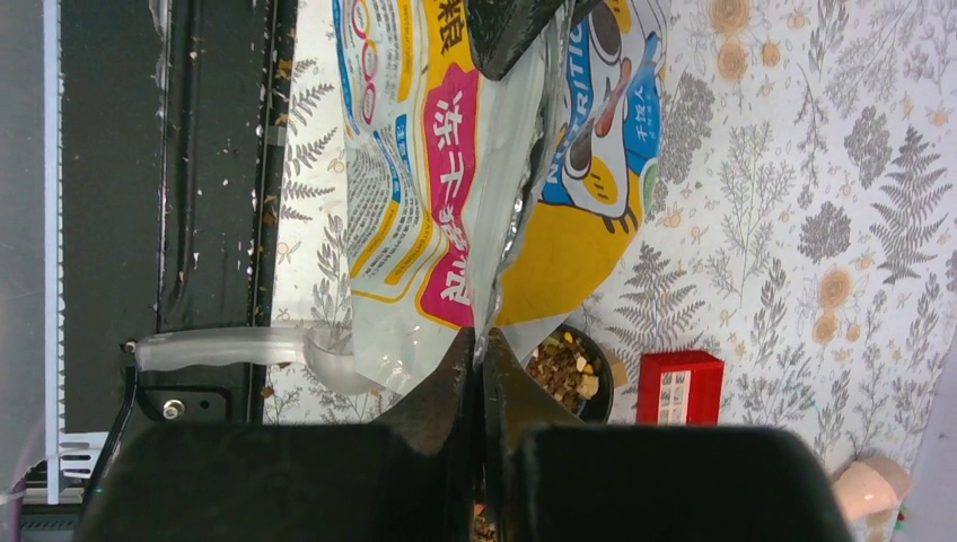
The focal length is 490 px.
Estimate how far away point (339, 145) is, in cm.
35.6
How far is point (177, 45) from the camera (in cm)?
32.1
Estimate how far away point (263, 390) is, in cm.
37.5
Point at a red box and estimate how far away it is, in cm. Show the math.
Pixel: (679, 375)
Opposite edges: (638, 387), (721, 387)
Apparent span = 721 - 638 = 83 px
Real span ≈ 7.3 cm
Depth = focal length * real span / apparent span = 490 * 7.3 / 83 = 43.1 cm
